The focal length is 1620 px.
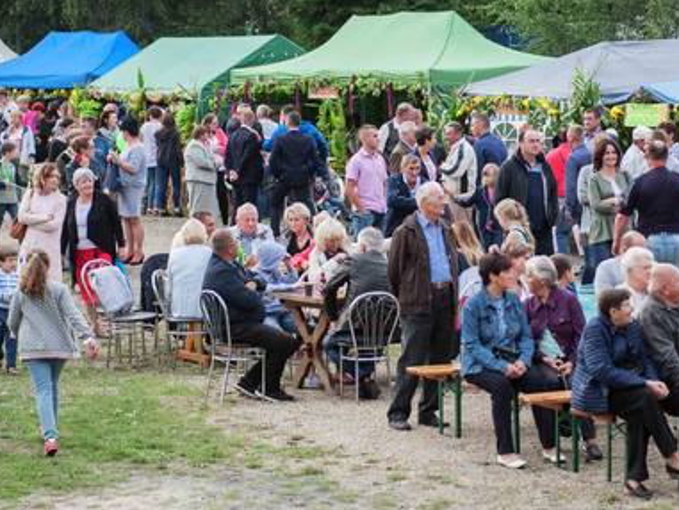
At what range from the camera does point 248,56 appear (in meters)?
29.2

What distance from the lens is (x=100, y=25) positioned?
39318 mm

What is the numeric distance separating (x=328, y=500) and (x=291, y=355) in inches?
126

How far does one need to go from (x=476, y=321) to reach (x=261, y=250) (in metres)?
3.59

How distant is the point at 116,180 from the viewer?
732 inches

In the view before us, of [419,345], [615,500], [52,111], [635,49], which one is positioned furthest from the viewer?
[52,111]

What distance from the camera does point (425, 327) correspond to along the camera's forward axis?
11.4 m

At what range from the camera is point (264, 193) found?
20.9 meters

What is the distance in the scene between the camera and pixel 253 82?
1108 inches

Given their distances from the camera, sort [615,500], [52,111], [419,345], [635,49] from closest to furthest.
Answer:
[615,500] → [419,345] → [635,49] → [52,111]

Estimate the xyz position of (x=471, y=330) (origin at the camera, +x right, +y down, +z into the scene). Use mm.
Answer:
(842, 483, 10357)

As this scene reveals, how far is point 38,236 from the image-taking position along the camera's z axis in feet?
45.1

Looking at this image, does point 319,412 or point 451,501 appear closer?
point 451,501

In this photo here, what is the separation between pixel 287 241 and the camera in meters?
14.9

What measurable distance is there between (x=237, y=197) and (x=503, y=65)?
7.00 metres

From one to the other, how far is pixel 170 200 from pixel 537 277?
49.1 feet

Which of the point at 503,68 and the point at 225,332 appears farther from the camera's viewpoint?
the point at 503,68

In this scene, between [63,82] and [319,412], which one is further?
[63,82]

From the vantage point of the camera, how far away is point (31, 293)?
10.4m

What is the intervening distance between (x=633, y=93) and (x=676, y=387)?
40.7 feet

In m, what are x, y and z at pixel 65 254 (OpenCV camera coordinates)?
(-2.84, -0.01, 16.95)

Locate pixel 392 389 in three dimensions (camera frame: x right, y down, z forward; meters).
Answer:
(0.42, 1.05, 12.71)

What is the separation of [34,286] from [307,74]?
1715 cm
